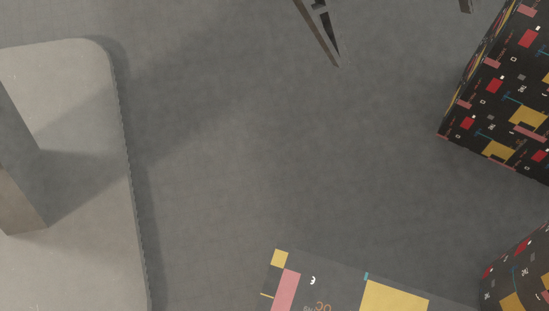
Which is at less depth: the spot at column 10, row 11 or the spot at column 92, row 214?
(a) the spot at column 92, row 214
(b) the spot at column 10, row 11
(a) the spot at column 92, row 214
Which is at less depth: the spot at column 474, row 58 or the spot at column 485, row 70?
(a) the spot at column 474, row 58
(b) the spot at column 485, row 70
(b) the spot at column 485, row 70
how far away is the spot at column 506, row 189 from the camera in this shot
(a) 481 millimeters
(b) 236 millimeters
(a) 481 millimeters
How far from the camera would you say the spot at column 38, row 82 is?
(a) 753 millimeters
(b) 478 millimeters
(b) 478 millimeters
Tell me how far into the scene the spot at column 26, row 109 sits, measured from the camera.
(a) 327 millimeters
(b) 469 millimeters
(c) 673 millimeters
(b) 469 millimeters
